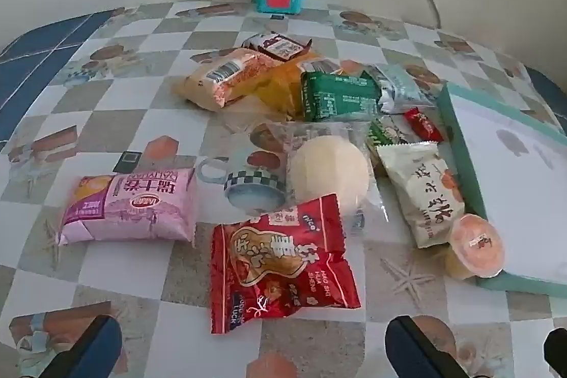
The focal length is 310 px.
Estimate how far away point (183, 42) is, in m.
0.357
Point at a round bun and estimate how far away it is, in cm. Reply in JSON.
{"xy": [328, 164], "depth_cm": 19.4}
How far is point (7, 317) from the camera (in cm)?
17.9
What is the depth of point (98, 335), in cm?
8.6
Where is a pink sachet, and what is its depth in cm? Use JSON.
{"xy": [152, 203], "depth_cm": 18.8}
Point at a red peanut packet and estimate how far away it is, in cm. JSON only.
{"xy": [277, 263], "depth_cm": 16.2}
